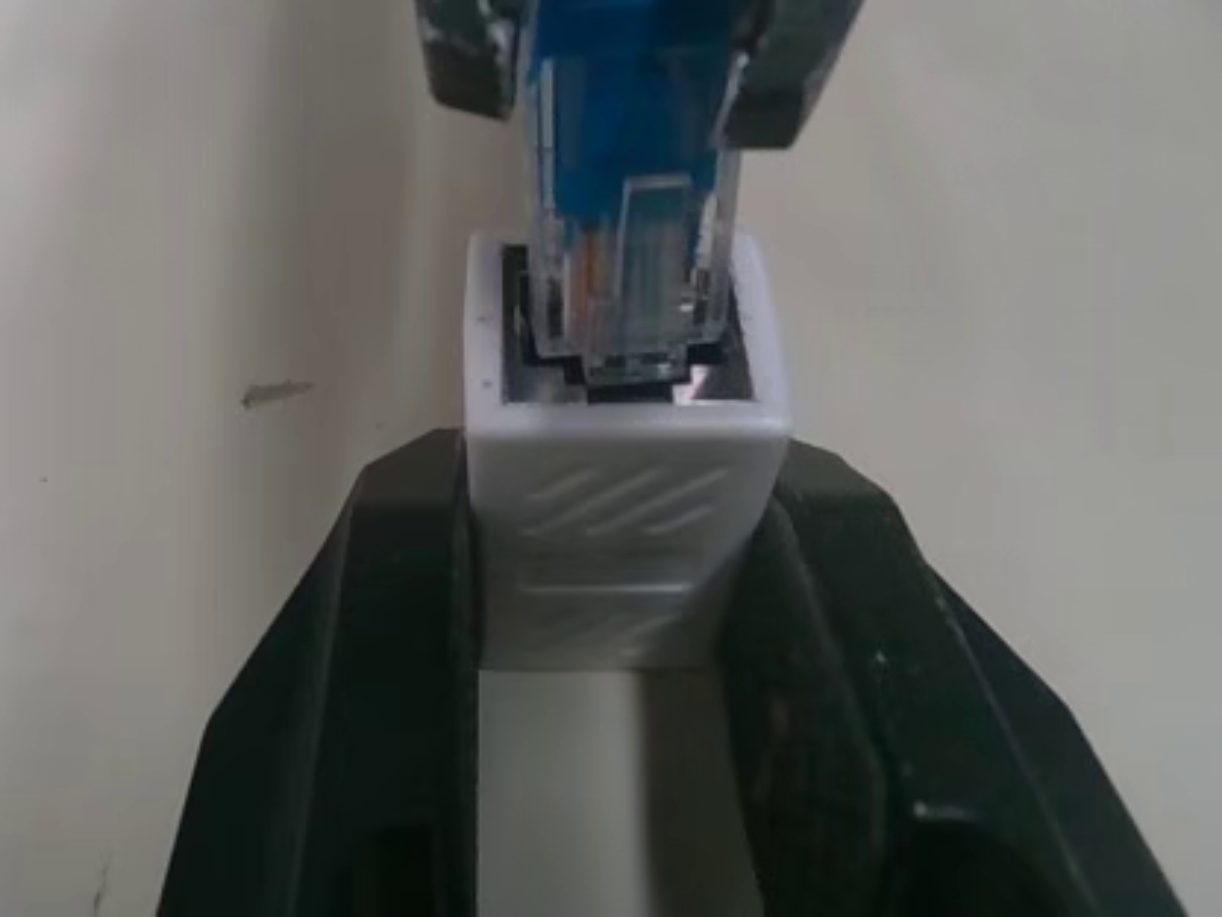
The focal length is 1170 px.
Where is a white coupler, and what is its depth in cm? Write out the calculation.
Location: (627, 501)
Opposite edges: (465, 455), (786, 451)
Size in the image = sqrt((786 - 465)**2 + (455 - 451)**2) = 321 px
Real size ~ 2.0 cm
Distance = focal length * real size / size in the image = 1170 * 2.0 / 321 = 7.3 cm
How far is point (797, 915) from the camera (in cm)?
6.8
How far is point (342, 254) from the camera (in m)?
0.127
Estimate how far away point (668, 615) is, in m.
0.085
